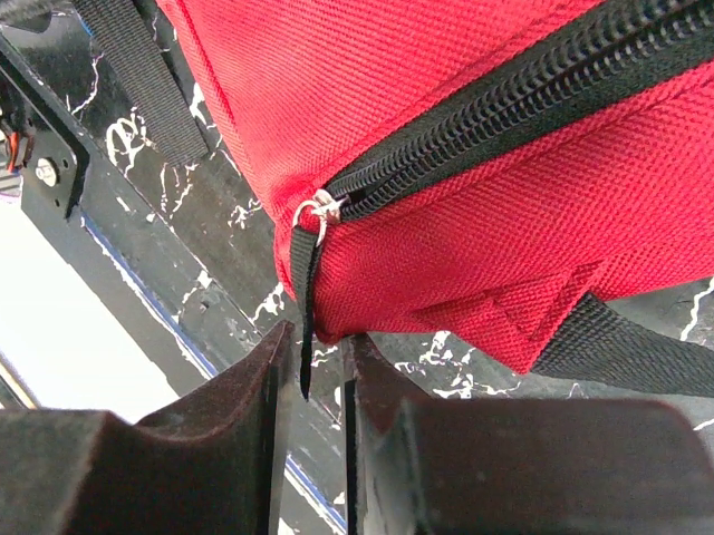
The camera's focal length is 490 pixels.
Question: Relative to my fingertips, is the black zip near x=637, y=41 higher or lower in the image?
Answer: Higher.

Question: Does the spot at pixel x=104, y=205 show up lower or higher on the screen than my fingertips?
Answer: Higher.

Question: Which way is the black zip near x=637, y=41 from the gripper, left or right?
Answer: Right.

